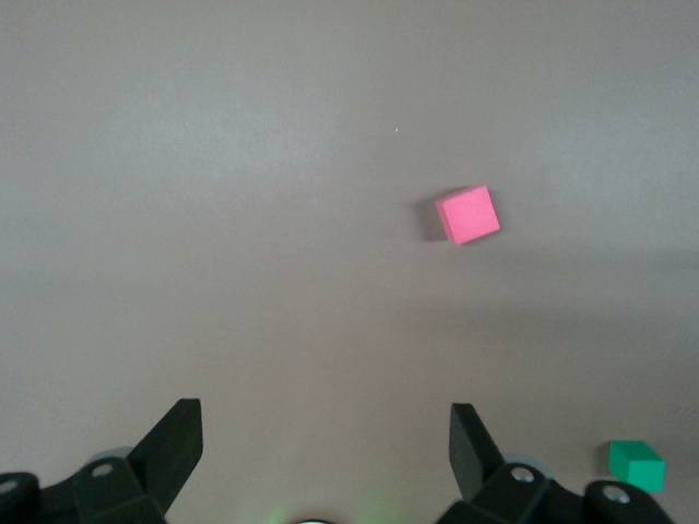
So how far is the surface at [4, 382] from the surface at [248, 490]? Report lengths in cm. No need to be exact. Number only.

43

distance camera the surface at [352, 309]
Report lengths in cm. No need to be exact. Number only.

63

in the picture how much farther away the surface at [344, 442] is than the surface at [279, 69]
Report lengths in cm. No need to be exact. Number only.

10

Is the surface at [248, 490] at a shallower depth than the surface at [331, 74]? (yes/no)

No.

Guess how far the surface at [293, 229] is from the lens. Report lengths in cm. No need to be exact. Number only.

61

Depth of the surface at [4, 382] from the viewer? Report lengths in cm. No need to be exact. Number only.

68

